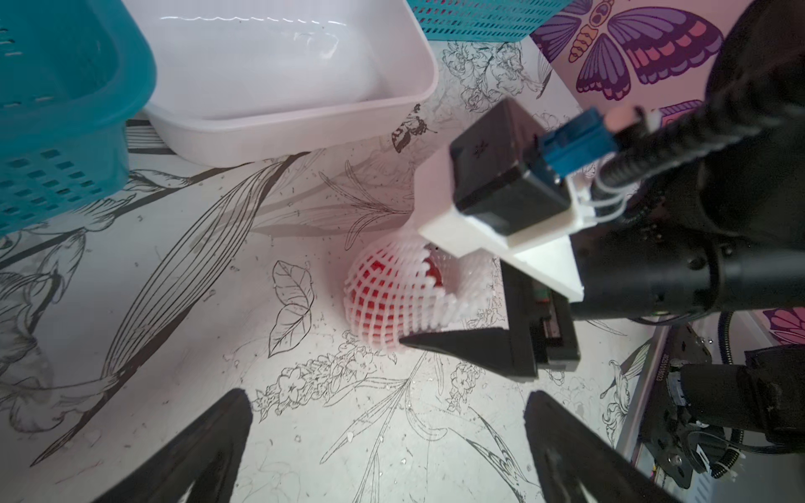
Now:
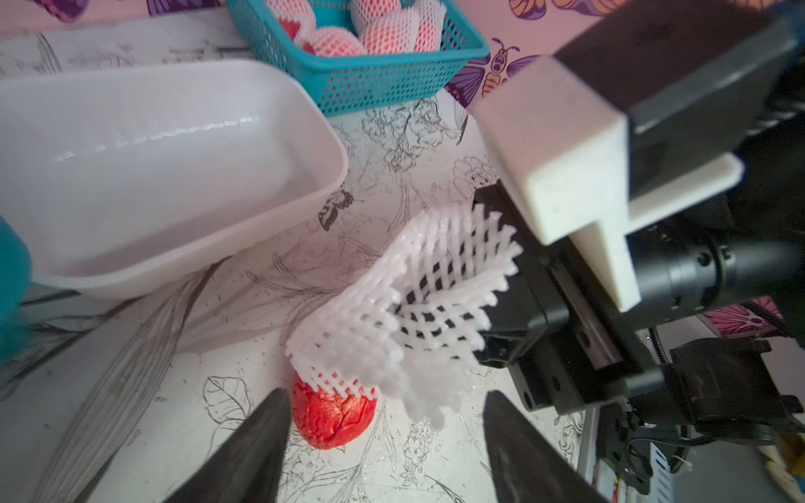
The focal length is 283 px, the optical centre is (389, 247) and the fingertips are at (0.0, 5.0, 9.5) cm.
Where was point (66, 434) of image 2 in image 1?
[151, 276]
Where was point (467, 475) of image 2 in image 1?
[509, 419]
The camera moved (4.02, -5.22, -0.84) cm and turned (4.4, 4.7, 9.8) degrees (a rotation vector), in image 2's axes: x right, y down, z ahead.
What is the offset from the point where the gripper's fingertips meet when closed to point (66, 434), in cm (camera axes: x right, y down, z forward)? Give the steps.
Match in image 1: (151, 276)
Lens distortion: small, but non-square pixels can throw off triangulation
Depth ~ 17.7 cm
Right of the camera ~ -20.3 cm
Down from the camera ~ 11.1 cm
Offset = (right, down, depth) - fingertips = (-20.3, 11.1, 17.7) - (0.0, 5.0, 9.5) = (-20.3, 6.1, 8.2) cm
Between the fingers? no
